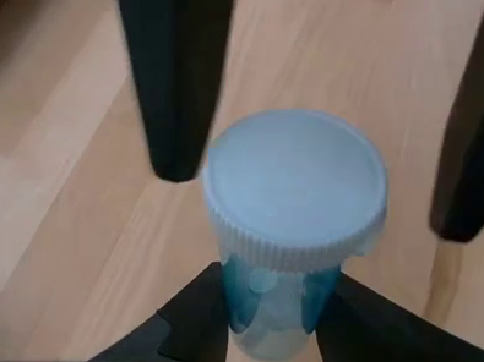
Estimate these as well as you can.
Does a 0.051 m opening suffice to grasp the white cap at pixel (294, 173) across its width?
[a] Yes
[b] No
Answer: a
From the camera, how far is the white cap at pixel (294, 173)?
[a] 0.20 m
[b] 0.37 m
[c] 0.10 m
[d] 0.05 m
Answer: d
